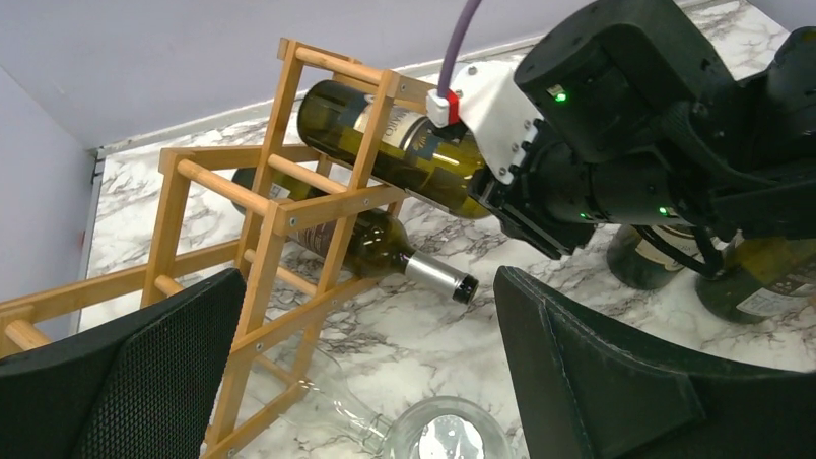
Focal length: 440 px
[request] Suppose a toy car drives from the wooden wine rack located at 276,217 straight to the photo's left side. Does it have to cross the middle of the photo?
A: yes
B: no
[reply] B
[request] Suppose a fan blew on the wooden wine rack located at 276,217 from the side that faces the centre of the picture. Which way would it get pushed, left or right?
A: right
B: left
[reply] B
